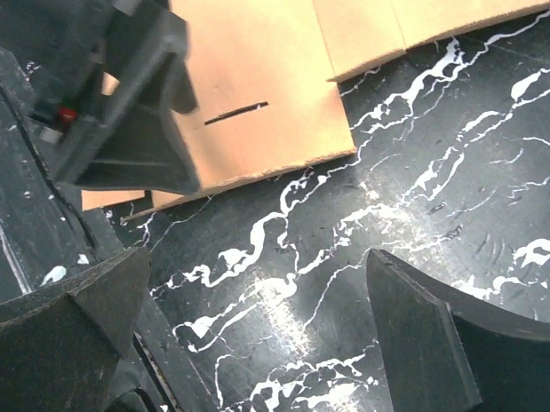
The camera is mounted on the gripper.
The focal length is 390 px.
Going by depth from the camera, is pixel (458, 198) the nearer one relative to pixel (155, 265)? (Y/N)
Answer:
Y
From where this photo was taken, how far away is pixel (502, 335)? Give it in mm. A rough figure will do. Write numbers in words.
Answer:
sixty-three millimetres
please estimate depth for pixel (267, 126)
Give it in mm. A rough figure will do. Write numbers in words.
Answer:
three hundred thirty-two millimetres
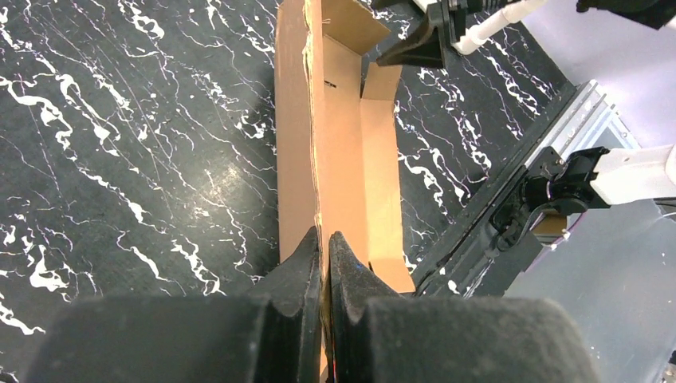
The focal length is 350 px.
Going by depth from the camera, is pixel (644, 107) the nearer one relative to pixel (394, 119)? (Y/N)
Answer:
N
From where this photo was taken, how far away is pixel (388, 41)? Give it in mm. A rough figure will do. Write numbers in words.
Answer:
five hundred seventy-three millimetres
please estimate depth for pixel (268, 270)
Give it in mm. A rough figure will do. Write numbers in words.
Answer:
four hundred eighty-two millimetres
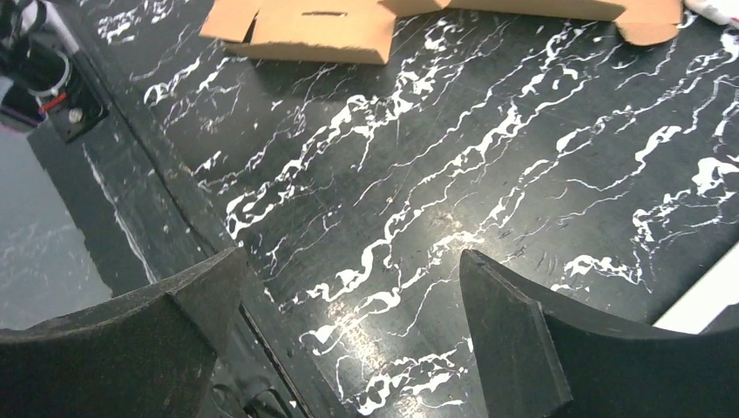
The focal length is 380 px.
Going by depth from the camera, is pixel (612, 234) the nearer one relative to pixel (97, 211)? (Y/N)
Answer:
Y
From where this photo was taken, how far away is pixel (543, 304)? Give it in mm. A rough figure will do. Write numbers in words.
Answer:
eighty-eight millimetres
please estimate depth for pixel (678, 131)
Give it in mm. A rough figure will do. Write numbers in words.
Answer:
three hundred sixty-six millimetres
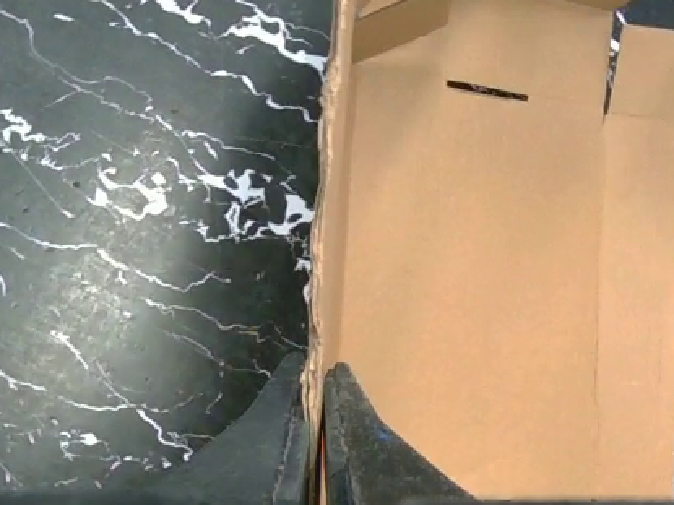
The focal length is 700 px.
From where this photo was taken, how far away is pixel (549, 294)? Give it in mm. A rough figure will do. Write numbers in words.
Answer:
four hundred forty millimetres
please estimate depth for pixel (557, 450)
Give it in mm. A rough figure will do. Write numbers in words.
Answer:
four hundred twenty-five millimetres
